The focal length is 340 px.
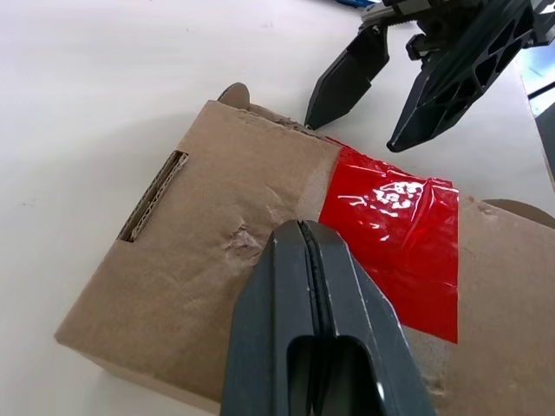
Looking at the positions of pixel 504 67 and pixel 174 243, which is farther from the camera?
pixel 504 67

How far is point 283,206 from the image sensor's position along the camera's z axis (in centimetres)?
10.6

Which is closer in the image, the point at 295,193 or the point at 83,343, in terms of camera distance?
the point at 83,343

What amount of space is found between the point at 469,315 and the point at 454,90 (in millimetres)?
90

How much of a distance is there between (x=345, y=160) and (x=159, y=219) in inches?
2.49

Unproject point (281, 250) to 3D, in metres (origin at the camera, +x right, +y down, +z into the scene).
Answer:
(0.001, 0.009, 0.079)

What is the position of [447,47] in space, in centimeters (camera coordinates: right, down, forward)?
(6.8, -6.5, 13.5)

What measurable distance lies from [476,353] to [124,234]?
103 mm

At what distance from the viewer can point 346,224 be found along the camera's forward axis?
0.11 meters

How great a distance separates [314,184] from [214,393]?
0.218 feet

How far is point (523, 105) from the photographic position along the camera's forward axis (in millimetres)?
264

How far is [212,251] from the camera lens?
0.313 feet

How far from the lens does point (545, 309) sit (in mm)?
104

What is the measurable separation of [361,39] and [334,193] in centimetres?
12.4

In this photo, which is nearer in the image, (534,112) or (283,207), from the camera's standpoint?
(283,207)

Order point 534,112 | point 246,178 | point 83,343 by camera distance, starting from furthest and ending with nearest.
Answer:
point 534,112, point 246,178, point 83,343

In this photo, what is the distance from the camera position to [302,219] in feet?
0.34

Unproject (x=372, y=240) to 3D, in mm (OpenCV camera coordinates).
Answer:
(30, 10, 107)

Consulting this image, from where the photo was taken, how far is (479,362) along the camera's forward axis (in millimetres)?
92

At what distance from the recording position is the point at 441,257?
0.344ft

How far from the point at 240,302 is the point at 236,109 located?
0.08m

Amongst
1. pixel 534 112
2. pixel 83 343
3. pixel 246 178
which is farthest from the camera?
pixel 534 112

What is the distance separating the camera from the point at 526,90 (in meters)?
0.28
